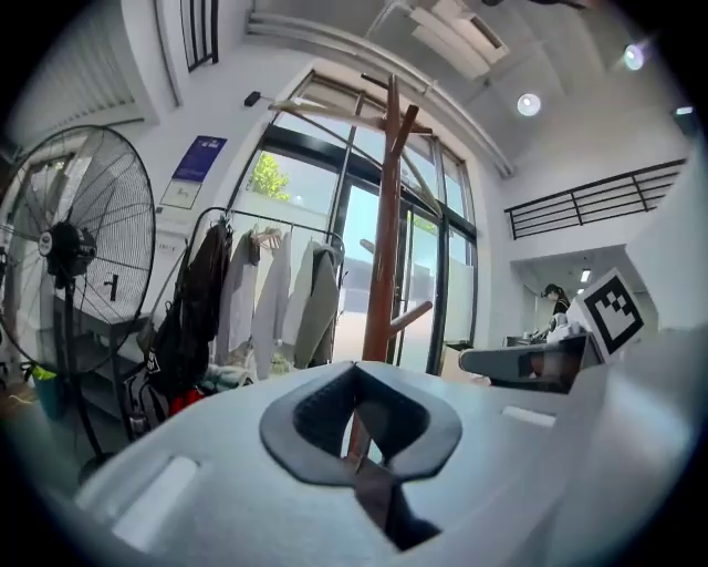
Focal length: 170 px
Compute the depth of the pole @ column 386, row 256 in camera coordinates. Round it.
Looking through the camera, the pole @ column 386, row 256 is about 9 in away.
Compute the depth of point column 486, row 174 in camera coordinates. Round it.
Looking through the camera, point column 486, row 174 is about 107 in away.
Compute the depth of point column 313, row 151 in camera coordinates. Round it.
Looking through the camera, point column 313, row 151 is about 57 in away.
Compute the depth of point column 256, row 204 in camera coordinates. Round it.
Looking through the camera, point column 256, row 204 is about 51 in away.
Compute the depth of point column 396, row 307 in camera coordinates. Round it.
Looking through the camera, point column 396, row 307 is about 68 in away.
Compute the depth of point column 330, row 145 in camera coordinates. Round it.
Looking through the camera, point column 330, row 145 is about 59 in away.
